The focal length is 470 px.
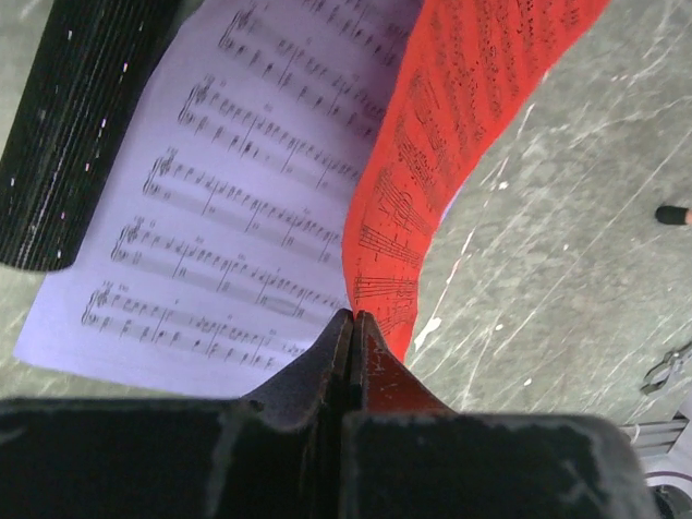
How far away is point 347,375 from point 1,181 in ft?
0.615

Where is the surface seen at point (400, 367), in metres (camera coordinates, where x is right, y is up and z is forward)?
(0.011, -0.022, 0.095)

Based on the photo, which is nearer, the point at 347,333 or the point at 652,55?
the point at 347,333

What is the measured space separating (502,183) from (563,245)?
110 millimetres

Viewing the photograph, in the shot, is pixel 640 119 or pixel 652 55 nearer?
pixel 652 55

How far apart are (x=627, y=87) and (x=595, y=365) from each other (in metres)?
0.327

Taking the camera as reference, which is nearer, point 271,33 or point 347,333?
point 347,333

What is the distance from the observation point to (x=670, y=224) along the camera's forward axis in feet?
1.471

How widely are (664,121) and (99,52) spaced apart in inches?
17.09

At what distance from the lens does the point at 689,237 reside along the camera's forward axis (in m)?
0.501

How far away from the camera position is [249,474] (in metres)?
0.037

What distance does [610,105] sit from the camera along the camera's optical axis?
0.362 m

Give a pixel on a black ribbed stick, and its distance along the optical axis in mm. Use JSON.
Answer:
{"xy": [68, 130], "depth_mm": 197}

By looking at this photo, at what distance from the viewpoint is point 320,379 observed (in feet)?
0.291

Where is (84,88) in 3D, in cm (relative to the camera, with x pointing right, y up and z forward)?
(-10.4, 6.8, 19.3)

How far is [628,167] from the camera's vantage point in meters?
0.405

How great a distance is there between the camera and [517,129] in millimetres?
335

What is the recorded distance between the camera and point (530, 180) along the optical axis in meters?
0.363

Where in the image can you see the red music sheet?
(460, 119)

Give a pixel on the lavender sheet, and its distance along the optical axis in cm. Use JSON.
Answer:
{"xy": [231, 206], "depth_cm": 27.6}
